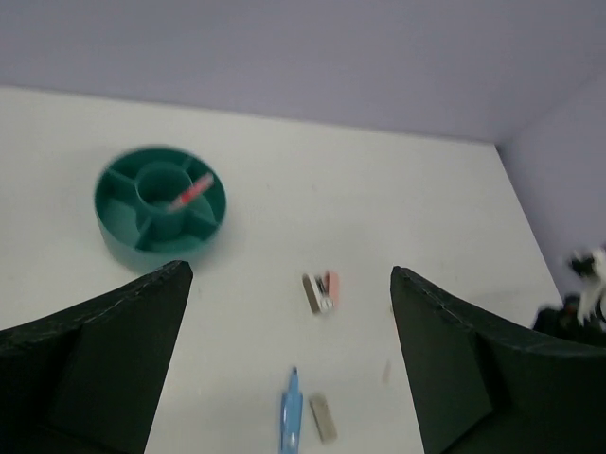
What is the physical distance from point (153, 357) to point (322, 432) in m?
0.43

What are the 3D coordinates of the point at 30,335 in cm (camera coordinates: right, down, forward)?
(-5.5, 2.1, 7.4)

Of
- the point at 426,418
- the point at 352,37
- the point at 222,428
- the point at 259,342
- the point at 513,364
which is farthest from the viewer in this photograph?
the point at 352,37

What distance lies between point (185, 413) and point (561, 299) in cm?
76.0

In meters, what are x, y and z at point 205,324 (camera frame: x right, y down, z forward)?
(-0.127, 0.124, 0.487)

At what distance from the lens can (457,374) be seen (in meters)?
0.09

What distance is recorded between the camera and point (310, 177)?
0.66m

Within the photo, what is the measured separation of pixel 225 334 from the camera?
1.611ft

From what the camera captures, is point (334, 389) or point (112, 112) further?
point (112, 112)

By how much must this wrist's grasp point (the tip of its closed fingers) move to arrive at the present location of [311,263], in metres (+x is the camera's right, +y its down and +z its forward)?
(0.020, 0.035, 0.435)

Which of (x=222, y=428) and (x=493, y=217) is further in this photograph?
(x=493, y=217)

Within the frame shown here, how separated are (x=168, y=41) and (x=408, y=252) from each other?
505mm

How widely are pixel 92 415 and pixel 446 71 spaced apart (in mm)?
725

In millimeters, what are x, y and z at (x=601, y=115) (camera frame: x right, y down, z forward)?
(597, -229, 735)

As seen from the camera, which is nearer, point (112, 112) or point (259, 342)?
point (259, 342)

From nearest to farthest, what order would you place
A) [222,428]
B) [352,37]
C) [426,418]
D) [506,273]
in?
[426,418] < [222,428] < [352,37] < [506,273]

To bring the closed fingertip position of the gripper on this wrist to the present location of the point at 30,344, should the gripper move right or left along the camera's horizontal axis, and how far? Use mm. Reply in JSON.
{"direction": "left", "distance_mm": 44}

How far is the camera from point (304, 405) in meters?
0.49

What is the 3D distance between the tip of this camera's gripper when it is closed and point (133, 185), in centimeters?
34.6

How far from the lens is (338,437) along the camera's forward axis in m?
0.49

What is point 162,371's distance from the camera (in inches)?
4.91

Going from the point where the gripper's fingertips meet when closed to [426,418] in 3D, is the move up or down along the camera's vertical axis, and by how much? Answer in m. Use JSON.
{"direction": "down", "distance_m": 0.037}

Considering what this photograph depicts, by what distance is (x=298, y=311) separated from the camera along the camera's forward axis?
1.780 feet

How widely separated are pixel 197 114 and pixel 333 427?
52.2 centimetres

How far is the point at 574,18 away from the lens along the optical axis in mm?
599

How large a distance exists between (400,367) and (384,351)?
33 mm

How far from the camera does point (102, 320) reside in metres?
0.09
